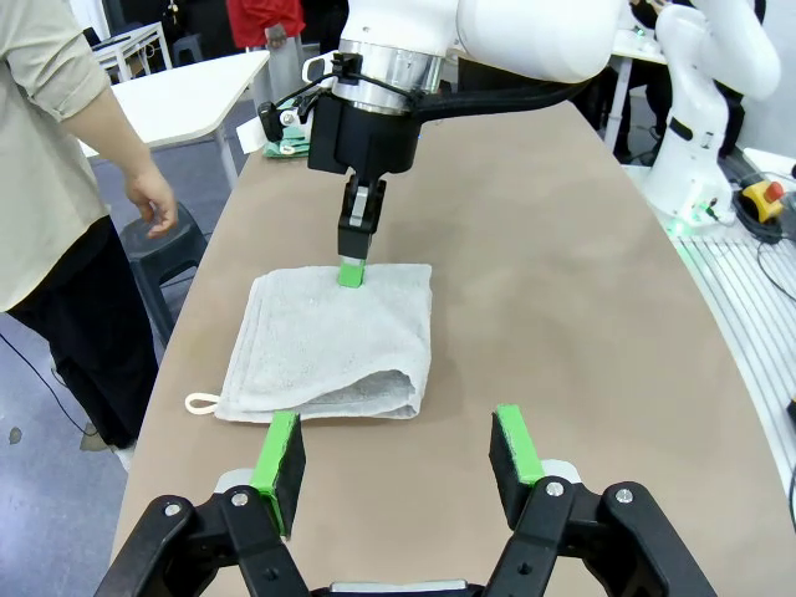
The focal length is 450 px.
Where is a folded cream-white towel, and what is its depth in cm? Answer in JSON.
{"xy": [331, 336], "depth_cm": 43.3}
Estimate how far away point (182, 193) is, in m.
2.26
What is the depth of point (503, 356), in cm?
40.8
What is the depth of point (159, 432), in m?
0.36
